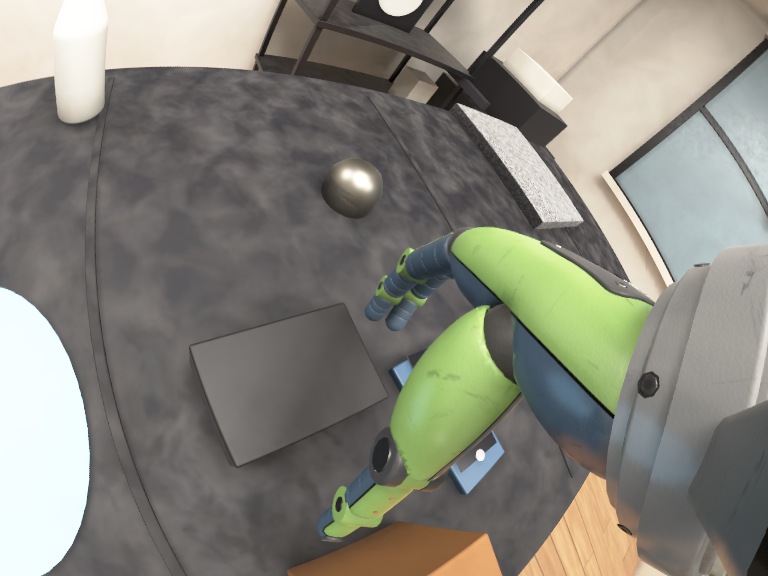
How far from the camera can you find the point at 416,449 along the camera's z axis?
0.289 ft

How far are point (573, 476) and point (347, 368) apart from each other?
14.42 inches

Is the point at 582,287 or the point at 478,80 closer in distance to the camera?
the point at 582,287

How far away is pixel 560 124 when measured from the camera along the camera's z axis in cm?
141.3

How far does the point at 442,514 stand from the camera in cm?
24.6

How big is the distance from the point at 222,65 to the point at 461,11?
1.285 metres

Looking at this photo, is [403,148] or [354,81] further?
[354,81]

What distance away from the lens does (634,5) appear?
55.88 inches

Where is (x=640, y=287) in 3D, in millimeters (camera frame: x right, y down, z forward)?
(1999, -4, 2074)

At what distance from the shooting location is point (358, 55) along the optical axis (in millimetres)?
1465

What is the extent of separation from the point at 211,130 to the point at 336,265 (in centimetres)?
21.5

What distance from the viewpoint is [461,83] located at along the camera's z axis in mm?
1251

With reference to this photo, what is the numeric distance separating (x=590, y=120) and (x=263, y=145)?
9.141ft

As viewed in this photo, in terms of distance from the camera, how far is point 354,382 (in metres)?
0.226

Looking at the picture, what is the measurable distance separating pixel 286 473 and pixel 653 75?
10.034ft

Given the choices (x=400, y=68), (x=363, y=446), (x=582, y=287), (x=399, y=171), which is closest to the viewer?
(x=582, y=287)

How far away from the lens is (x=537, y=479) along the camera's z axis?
0.319 m

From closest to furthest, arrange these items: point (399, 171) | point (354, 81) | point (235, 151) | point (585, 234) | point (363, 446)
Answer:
point (363, 446) → point (235, 151) → point (399, 171) → point (585, 234) → point (354, 81)

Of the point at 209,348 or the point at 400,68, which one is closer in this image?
the point at 209,348

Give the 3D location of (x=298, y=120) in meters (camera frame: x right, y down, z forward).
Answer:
(-0.113, -0.222, 0.395)

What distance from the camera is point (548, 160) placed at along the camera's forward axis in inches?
38.41

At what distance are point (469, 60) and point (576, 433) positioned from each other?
2.323 meters

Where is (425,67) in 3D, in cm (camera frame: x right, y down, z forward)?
(25.1, -133.5, 171.2)
